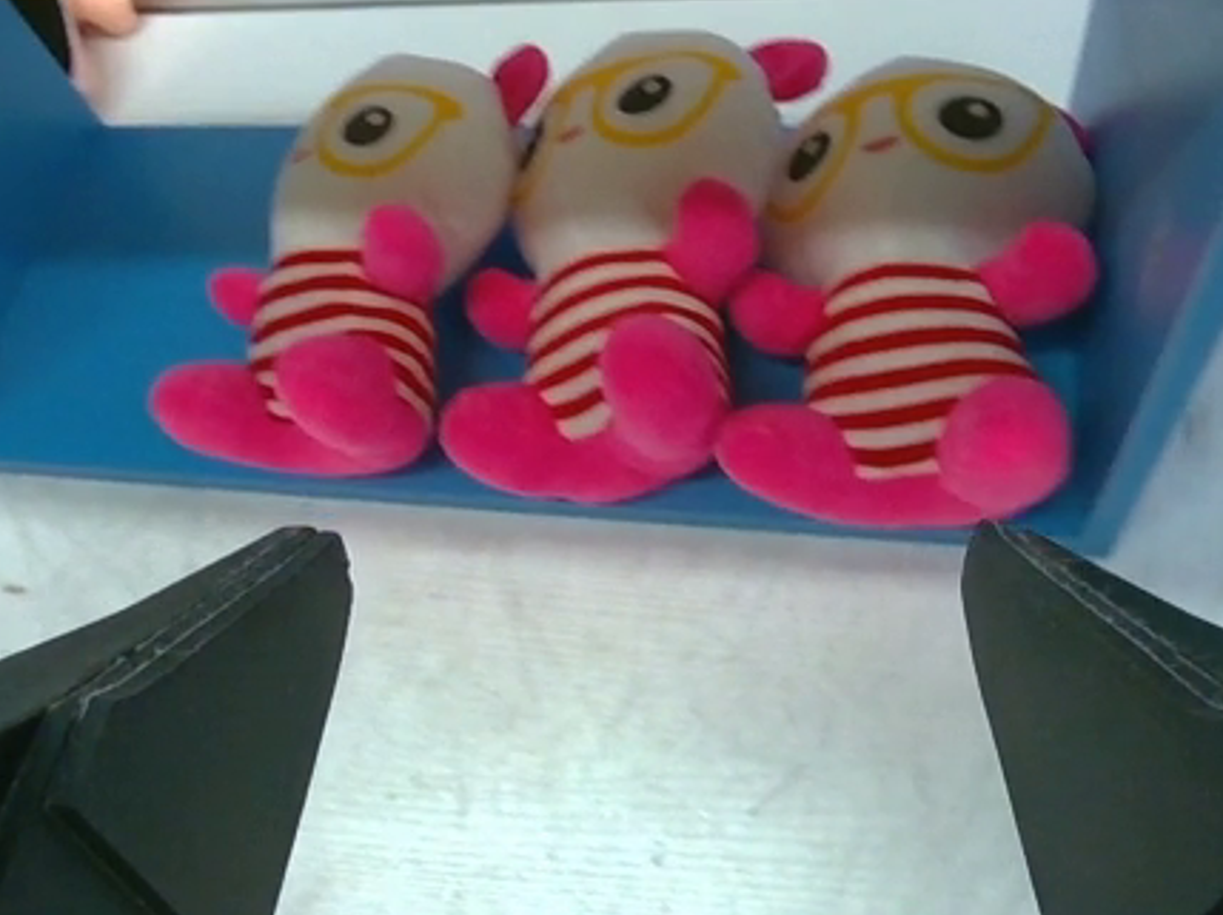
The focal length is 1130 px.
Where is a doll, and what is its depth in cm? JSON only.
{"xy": [651, 158], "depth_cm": 40.5}
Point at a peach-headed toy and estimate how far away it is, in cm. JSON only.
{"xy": [930, 206], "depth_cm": 38.7}
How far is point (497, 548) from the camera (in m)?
0.45
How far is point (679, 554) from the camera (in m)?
0.43
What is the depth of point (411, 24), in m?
0.62
